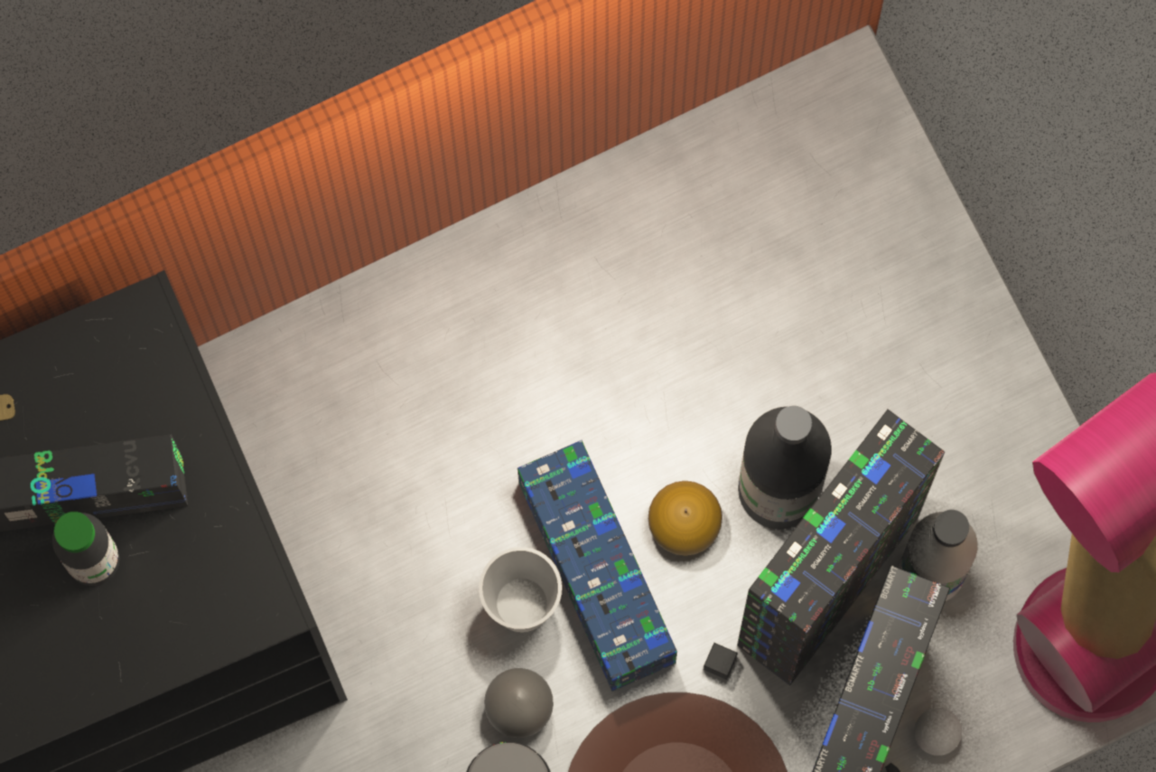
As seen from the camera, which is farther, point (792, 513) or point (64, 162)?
point (64, 162)

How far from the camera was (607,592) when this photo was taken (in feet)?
12.812

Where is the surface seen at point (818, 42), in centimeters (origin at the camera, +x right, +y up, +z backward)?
(22.3, 31.7, -406.4)

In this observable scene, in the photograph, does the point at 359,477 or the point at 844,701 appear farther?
the point at 359,477

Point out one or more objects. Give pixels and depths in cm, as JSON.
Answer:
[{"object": "cup", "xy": [520, 588], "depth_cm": 397.8}, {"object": "ball", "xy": [937, 731], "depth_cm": 391.1}]

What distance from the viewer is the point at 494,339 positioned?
13.221ft

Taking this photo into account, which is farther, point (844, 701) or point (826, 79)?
point (826, 79)

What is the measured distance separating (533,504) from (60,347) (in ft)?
1.753

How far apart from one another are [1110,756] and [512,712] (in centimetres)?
97.1

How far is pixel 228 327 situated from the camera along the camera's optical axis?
4017 millimetres

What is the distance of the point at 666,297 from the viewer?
4037 millimetres

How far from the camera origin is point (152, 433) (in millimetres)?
3565

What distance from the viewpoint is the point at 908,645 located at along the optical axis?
12.091 feet

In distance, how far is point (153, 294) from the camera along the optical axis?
3.589 m

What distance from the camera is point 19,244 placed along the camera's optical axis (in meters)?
4.759

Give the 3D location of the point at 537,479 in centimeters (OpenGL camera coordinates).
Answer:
(-3.6, -8.4, -392.6)

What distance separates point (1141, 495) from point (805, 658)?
0.622m

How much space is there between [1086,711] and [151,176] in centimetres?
135.5
